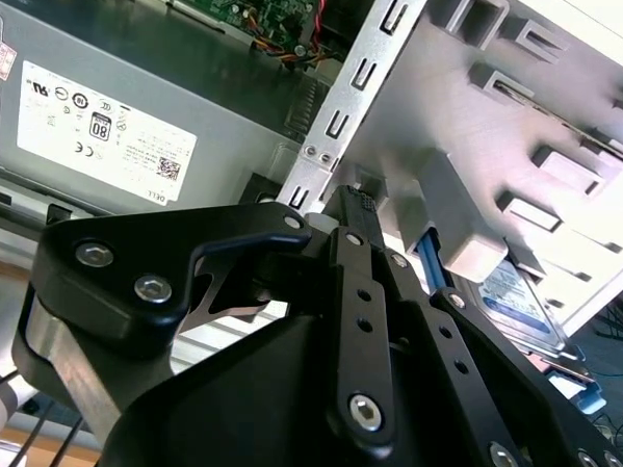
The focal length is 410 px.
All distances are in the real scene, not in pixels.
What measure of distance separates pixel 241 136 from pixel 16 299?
14.82 inches

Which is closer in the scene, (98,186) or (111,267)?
(111,267)

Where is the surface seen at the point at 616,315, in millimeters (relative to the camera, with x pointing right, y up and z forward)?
(916, -247, 1204)

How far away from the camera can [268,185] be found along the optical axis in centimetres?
19.3

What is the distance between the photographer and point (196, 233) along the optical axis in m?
0.094

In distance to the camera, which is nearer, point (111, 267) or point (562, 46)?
point (111, 267)

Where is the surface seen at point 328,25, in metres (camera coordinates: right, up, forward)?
(0.007, 0.082, 0.163)

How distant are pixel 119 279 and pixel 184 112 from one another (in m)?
0.128

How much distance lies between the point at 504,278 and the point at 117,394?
32.2 cm

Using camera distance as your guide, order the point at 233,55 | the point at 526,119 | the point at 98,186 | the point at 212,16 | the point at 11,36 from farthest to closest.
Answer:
1. the point at 526,119
2. the point at 212,16
3. the point at 233,55
4. the point at 98,186
5. the point at 11,36

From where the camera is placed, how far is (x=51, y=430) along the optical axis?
85.0cm

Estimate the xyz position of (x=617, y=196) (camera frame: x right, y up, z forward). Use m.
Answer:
(0.275, 0.034, 0.361)

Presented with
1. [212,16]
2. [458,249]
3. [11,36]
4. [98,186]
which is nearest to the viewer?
[11,36]

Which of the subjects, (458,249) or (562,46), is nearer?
(458,249)

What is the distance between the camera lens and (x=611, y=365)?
1.586 m

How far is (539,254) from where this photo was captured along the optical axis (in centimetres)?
39.2

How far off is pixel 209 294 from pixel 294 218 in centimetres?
3.4

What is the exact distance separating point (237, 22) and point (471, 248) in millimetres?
220

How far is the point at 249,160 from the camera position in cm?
19.3

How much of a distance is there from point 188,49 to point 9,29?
3.27 inches

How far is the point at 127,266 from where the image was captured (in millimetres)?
77

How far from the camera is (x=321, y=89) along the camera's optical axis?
0.950ft

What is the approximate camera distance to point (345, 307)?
0.283 ft
